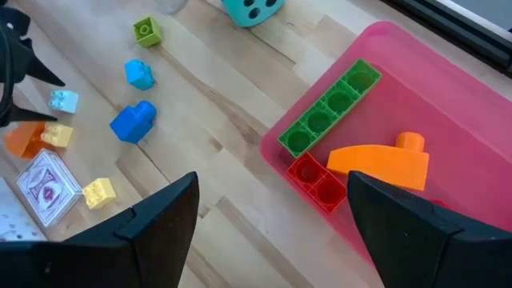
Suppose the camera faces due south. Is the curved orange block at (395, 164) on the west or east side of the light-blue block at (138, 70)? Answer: West
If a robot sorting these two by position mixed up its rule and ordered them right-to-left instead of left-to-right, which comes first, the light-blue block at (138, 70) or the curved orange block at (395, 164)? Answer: The curved orange block
